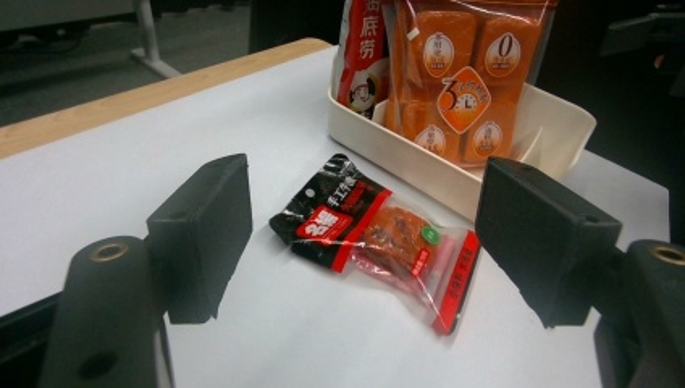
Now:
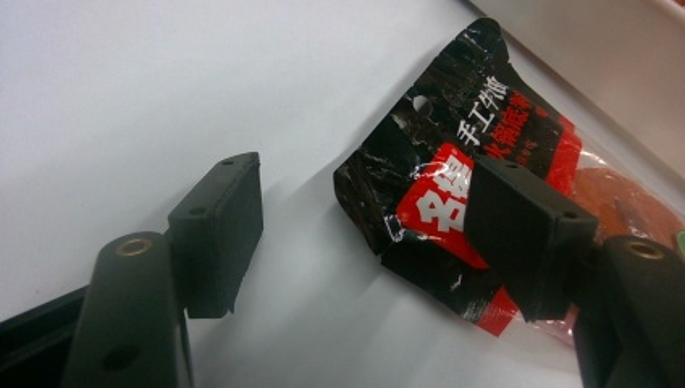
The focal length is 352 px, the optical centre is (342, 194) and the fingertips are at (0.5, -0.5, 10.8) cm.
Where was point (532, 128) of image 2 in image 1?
[364, 196]
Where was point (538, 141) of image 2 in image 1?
[366, 200]
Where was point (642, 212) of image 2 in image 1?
[409, 222]
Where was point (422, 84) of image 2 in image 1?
[311, 184]
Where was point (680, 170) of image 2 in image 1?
[448, 205]
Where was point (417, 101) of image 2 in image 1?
[308, 190]
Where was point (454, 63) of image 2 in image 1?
[327, 174]
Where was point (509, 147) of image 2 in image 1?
[352, 204]
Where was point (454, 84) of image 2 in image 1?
[327, 182]
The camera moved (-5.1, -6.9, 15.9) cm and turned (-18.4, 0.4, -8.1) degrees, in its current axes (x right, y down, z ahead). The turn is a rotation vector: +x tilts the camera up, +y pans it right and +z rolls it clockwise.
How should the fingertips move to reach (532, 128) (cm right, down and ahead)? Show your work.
Same point in image 1: (364, 196)
Lens distortion: small
Without the rotation = (364, 196) rotated by (18.4, -0.4, 8.1) degrees = (370, 83)
Disparity in x = 370 - 532 = -162 px
Pixels from centre = 370 - 342 = 28 px
Depth = (focal length × move right - pixels from centre × move ahead) / disparity = (352 × (-5.1) - 28 × 15.9) / (-162) = (-1795.2 - 445.2) / (-162) = -2240.4 / (-162) = 13.8 cm
Right of the camera = (x - centre x) × depth / focal length = (532 - 342) × 13.8 / 352 = 7.4 cm
Down from the camera = (y - centre y) × depth / focal length = (128 - 194) × 13.8 / 352 = -2.6 cm
From the fingertips = (right, down, depth) - fingertips = (7.4, -2.6, 13.8) - (0.5, -0.5, 10.8) = (6.9, -2.1, 3.0) cm
Between the fingers? no
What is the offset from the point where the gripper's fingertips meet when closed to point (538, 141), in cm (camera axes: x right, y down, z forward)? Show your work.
Same point in image 1: (366, 200)
Lens distortion: small
Without the rotation = (366, 200) rotated by (18.4, -0.4, 8.1) degrees = (372, 87)
Disparity in x = 372 - 538 = -166 px
Pixels from centre = 372 - 342 = 30 px
Depth = (focal length × move right - pixels from centre × move ahead) / disparity = (352 × (-5.1) - 30 × 15.9) / (-166) = (-1795.2 - 477) / (-166) = -2272.2 / (-166) = 13.7 cm
Right of the camera = (x - centre x) × depth / focal length = (538 - 342) × 13.7 / 352 = 7.6 cm
Down from the camera = (y - centre y) × depth / focal length = (141 - 194) × 13.7 / 352 = -2.1 cm
From the fingertips = (right, down, depth) - fingertips = (7.6, -2.1, 13.7) - (0.5, -0.5, 10.8) = (7.1, -1.6, 2.9) cm
Between the fingers? no
